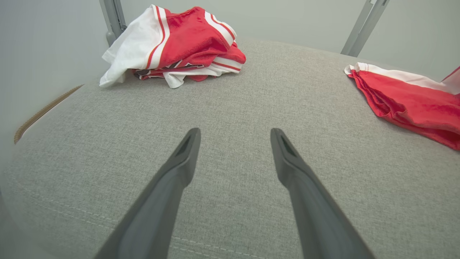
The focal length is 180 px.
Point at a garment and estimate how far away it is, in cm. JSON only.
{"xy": [176, 44], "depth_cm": 23.5}
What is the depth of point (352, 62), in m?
0.388
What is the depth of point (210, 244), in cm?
15.1
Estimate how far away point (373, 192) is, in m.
0.172
